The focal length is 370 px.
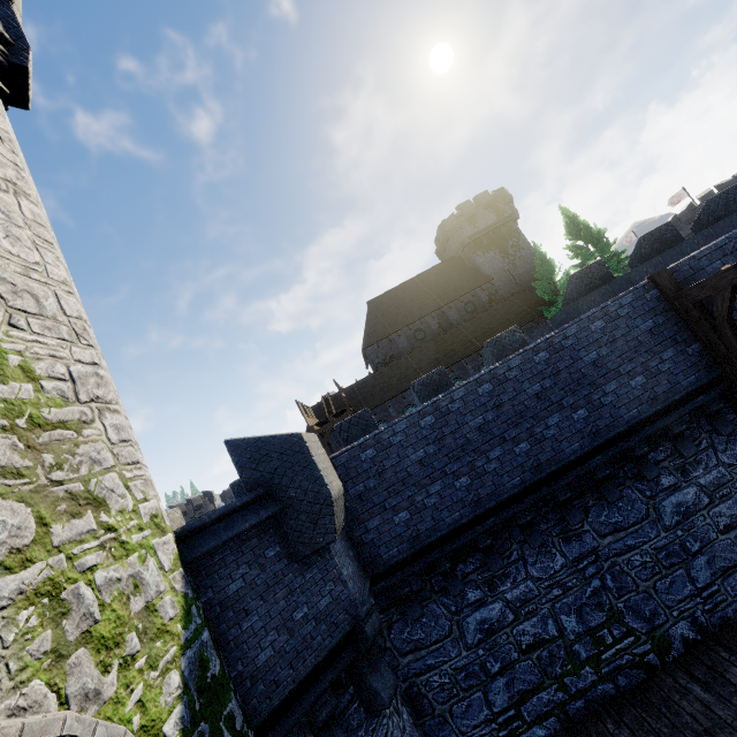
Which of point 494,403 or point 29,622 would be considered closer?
point 29,622

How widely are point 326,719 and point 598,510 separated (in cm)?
669

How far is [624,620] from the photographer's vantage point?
775 centimetres

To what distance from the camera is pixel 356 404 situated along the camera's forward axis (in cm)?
3394

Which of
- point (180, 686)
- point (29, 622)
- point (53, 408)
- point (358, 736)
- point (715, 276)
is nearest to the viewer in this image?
point (29, 622)

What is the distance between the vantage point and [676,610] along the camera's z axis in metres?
7.74

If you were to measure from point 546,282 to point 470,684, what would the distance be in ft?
99.4

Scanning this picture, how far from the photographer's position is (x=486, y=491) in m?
7.91

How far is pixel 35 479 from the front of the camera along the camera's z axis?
11.1ft

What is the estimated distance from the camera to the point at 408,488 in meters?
8.00

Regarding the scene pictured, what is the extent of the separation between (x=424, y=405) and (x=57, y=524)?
21.3 ft

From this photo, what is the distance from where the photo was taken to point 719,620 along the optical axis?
767cm

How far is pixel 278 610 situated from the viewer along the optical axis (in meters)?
5.33

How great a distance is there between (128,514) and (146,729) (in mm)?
1966

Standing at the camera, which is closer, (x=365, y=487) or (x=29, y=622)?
(x=29, y=622)

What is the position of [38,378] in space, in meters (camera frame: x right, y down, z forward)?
(-3.58, 0.11, 4.00)

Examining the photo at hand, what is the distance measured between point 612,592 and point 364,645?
18.6 feet

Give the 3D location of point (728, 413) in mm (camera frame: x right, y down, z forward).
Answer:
(8263, 1044, 8461)

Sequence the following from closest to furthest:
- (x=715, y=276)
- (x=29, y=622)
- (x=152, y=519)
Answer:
(x=29, y=622) → (x=152, y=519) → (x=715, y=276)

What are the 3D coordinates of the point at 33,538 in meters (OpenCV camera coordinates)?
(-2.81, 1.43, 3.09)

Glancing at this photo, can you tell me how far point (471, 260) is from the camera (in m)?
40.2

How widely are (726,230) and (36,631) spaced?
1901 centimetres

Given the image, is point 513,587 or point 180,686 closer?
point 180,686
